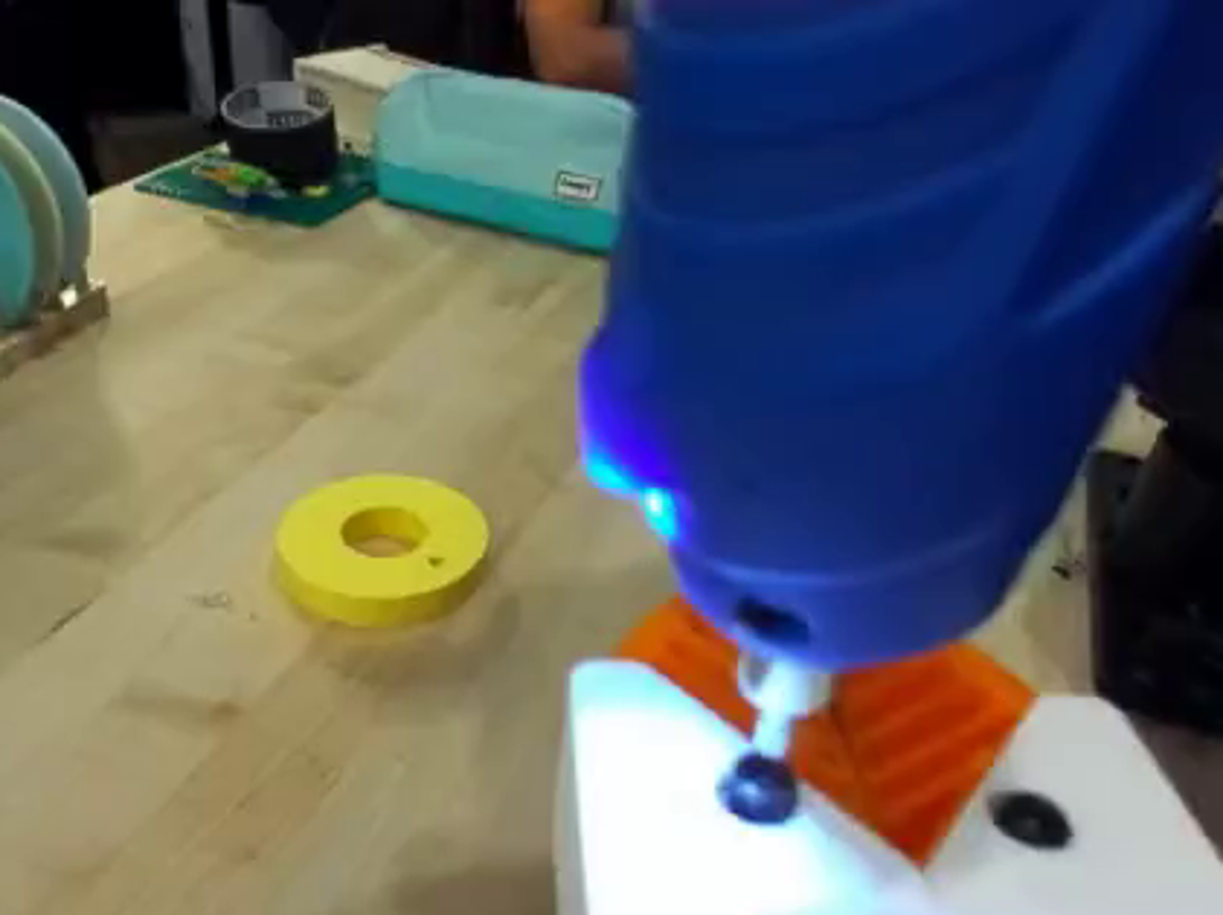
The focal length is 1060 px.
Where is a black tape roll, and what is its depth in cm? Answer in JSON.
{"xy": [280, 114], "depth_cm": 81.5}
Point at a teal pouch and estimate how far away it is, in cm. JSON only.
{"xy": [501, 149], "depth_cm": 77.1}
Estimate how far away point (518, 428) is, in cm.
55.9
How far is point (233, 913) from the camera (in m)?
0.318
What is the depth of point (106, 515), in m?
0.477
